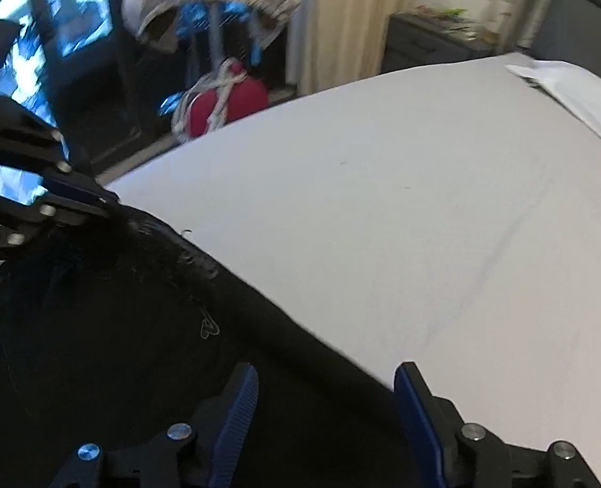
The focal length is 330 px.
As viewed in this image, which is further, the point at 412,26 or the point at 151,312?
the point at 412,26

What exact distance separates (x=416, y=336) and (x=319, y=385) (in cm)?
12.5

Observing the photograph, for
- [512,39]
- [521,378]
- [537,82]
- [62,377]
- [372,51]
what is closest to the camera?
[62,377]

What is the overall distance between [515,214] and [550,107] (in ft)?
1.97

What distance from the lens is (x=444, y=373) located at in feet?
0.82

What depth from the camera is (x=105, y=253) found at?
8.88 inches

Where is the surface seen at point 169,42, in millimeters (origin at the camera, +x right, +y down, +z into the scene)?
(-430, -668, 851)

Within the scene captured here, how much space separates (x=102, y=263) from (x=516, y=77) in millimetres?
1133

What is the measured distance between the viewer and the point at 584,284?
0.31m

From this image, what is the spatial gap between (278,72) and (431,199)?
134.2 centimetres

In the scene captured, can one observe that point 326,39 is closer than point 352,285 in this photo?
No

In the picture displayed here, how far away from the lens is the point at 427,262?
0.32 m

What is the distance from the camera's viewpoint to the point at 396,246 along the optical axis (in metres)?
0.34

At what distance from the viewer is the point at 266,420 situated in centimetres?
17.8

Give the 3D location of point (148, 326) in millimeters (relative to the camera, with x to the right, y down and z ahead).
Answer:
(-106, 54, 201)

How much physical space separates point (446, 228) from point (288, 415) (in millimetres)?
279

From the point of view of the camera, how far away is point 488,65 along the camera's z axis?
2.589 feet

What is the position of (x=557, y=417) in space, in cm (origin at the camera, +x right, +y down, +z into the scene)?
(25.3, 16.3, 21.1)

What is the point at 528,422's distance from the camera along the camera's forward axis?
0.21 meters

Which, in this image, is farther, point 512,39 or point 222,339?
point 512,39

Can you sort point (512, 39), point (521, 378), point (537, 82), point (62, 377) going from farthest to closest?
point (512, 39)
point (537, 82)
point (521, 378)
point (62, 377)

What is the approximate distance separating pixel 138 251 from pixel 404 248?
0.26 meters

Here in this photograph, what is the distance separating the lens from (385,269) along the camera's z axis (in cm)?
31.8
